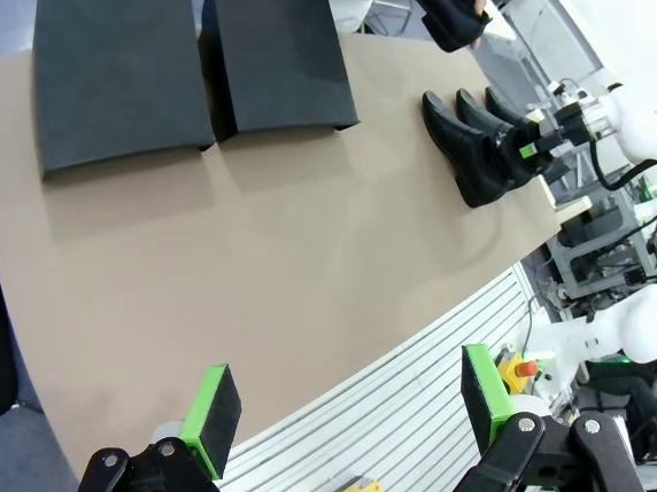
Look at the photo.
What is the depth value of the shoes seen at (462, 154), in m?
0.780 meters.

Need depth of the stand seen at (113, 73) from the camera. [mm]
Somewhere near 414 millimeters.

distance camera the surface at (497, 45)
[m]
About 3.194 meters from the camera.

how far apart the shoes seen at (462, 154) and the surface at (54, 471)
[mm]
Just about 1390 millimeters.

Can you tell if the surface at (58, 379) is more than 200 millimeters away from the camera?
yes

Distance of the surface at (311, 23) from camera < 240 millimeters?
no

